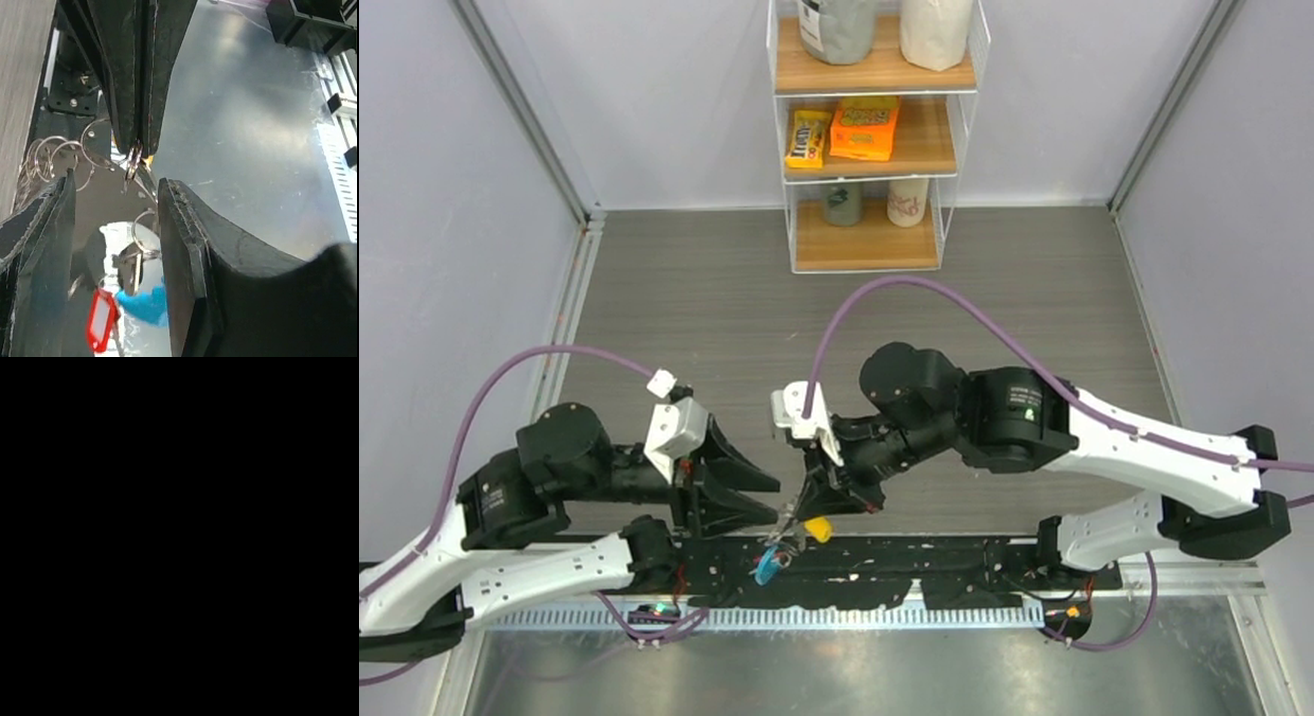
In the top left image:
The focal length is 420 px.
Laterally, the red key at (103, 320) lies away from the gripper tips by 2.2 cm to the left.
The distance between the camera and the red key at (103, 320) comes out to 43.7 cm.
